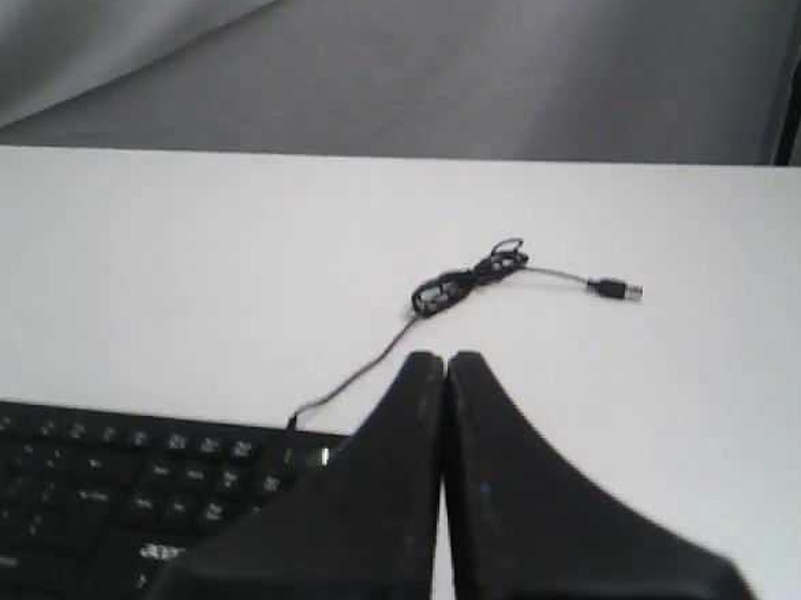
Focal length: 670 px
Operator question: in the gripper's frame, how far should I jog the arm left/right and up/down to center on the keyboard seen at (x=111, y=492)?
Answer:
left by 6.8 inches, then down by 6.9 inches
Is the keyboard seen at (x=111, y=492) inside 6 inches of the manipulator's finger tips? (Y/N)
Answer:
N
